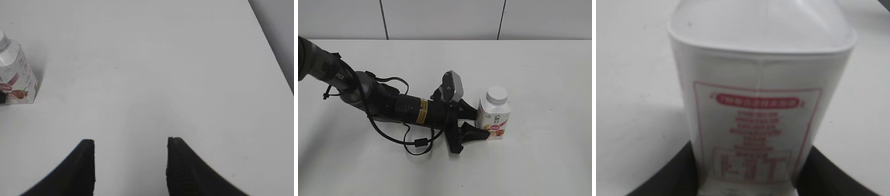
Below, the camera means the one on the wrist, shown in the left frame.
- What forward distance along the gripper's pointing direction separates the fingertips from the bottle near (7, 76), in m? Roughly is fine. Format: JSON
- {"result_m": 0.25}
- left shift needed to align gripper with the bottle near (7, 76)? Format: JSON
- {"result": true}
